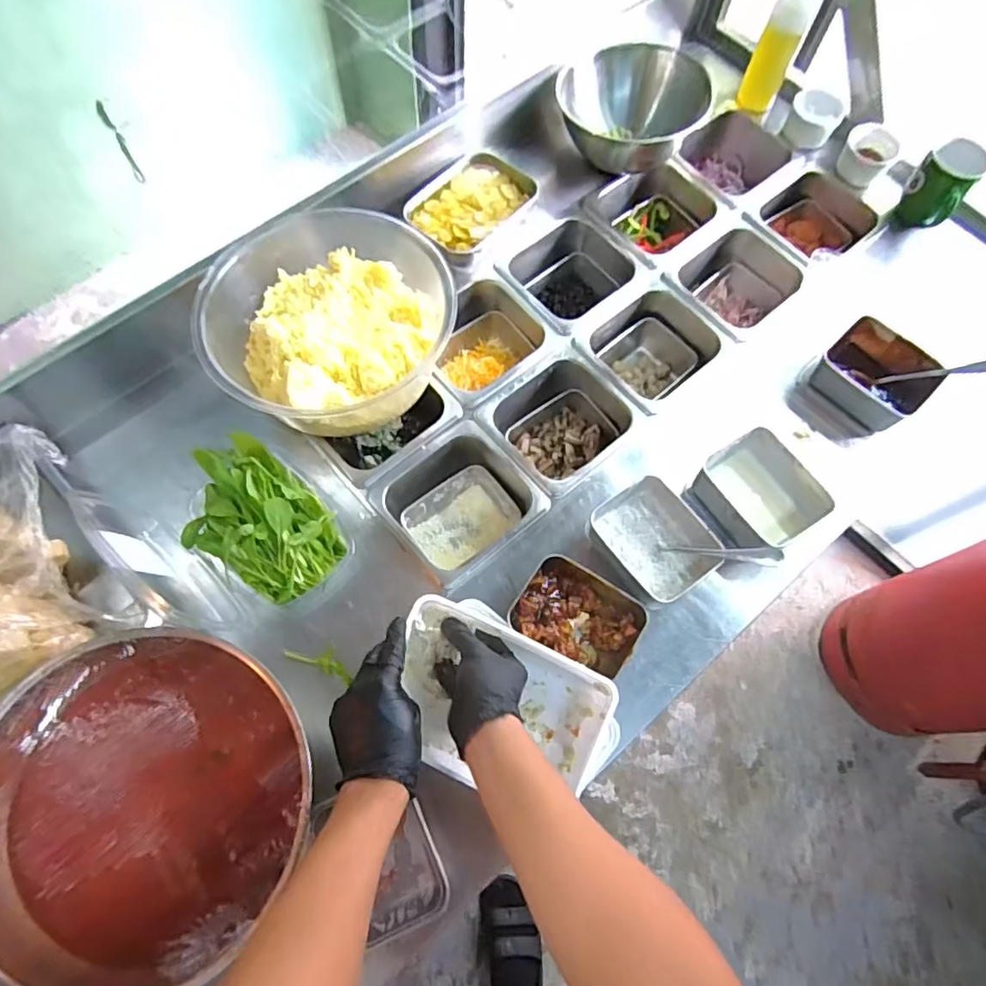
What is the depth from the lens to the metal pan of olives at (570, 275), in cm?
85.7
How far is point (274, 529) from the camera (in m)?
0.635
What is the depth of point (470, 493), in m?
0.708
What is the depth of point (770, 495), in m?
0.662
